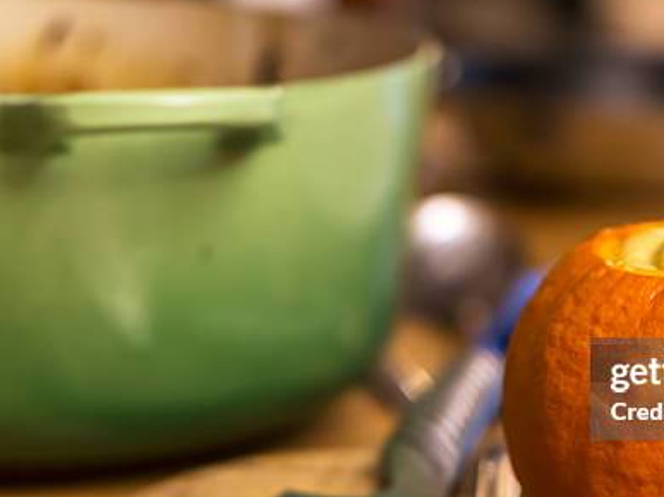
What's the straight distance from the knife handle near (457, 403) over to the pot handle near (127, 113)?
about 18.4 cm
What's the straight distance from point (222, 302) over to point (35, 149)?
about 9.7 cm
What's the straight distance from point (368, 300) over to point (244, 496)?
about 11.7 cm
